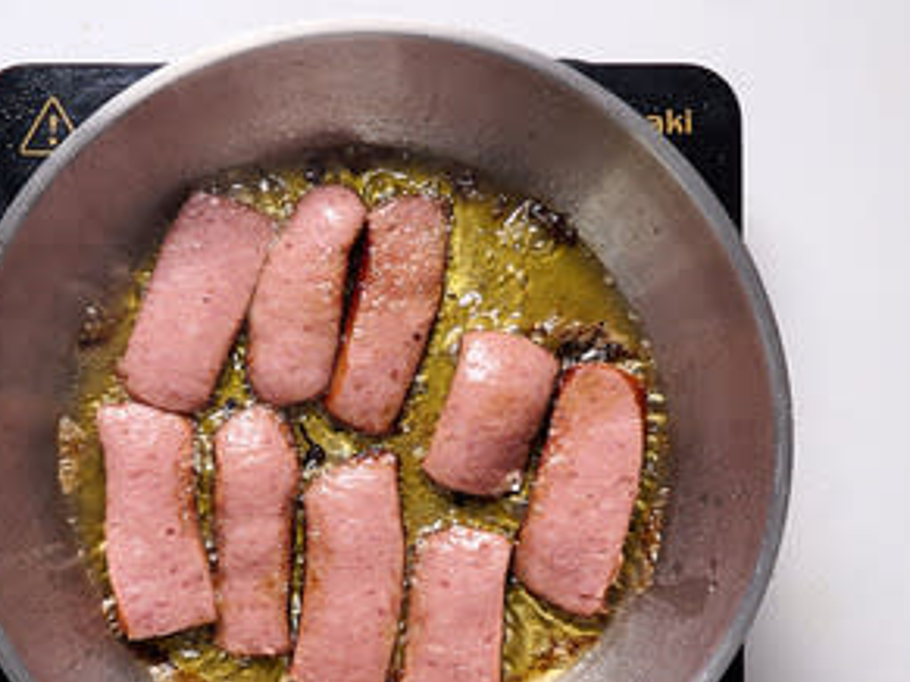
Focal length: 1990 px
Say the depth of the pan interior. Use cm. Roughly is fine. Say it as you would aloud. sixty-seven centimetres
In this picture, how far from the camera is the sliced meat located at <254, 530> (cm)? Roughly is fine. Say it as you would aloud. sixty-seven centimetres
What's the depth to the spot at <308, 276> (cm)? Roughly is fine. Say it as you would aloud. sixty-eight centimetres
